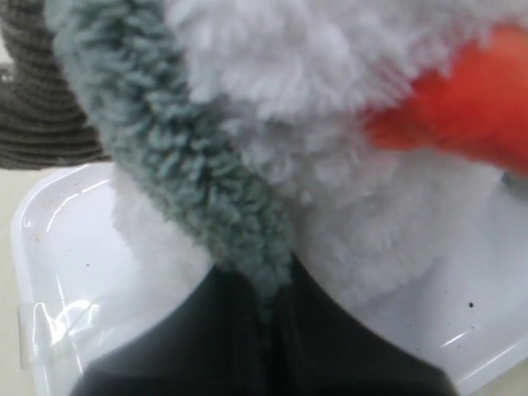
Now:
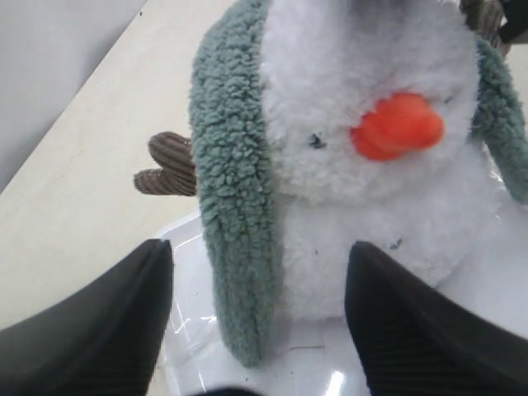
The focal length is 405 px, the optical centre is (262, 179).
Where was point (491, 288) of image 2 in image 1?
[471, 246]
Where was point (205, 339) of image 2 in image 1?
[94, 325]
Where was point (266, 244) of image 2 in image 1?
moved
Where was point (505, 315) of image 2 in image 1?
[489, 282]
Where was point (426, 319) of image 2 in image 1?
on the gripper
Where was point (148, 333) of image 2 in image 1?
on the gripper
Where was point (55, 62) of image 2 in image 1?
out of view
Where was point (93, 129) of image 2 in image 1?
out of view
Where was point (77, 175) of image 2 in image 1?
out of view
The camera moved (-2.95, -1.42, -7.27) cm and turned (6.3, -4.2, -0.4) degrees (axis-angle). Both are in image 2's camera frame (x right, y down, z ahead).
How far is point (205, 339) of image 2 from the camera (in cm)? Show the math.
In image 1: (94, 325)
Lens distortion: small
Without the rotation = (94, 325) rotated by (-6.3, 4.2, 0.4) degrees = (120, 372)
Disparity in x = 120 - 205 = -85 px
Pixels from centre = 120 - 262 = -142 px
Depth = (focal length * move right - pixels from centre * move ahead) / disparity = (405 * (-2.95) - (-142) * (-7.27)) / (-85) = (-1194.75 - 1032.34) / (-85) = -2227.09 / (-85) = 26.2 cm
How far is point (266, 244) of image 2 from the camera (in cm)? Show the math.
In image 1: it moved, so can't triangulate
Estimated depth ~ 17.0 cm
